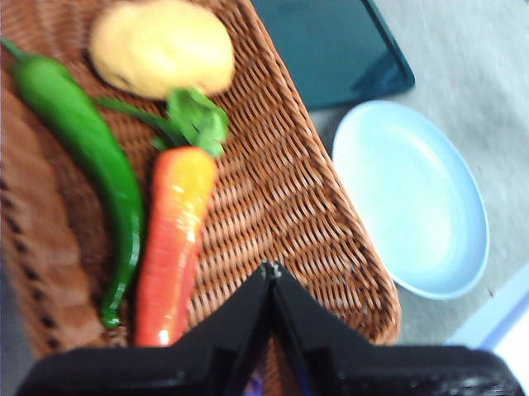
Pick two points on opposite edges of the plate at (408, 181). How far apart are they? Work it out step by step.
Physical size: about 21.0 cm
Edge pixels: (368, 102), (464, 292)
Size in the image = sqrt((464 - 368)^2 + (292 - 102)^2) = 213 px
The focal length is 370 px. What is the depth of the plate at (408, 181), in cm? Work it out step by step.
Depth = focal length * physical size / size in the image = 370 * 21.0 / 213 = 36.5 cm
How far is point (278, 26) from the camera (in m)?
0.392
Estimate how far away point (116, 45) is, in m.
0.226
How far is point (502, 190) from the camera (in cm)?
48.7
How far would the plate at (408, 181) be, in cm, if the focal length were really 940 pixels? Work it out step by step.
Depth = focal length * physical size / size in the image = 940 * 21.0 / 213 = 92.7 cm
